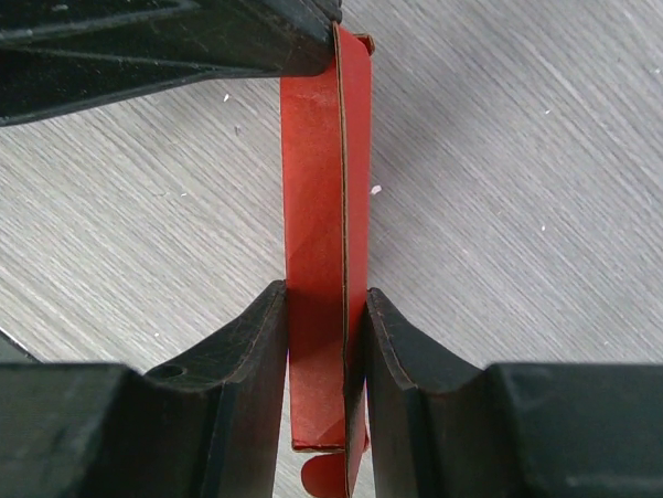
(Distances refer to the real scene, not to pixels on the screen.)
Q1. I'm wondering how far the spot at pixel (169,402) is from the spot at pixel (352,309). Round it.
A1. Around 8 centimetres.

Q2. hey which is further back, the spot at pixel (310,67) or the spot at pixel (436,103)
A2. I think the spot at pixel (436,103).

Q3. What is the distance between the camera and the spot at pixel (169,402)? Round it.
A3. About 4 centimetres from the camera.

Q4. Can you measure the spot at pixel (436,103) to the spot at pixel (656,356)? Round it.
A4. approx 17 centimetres

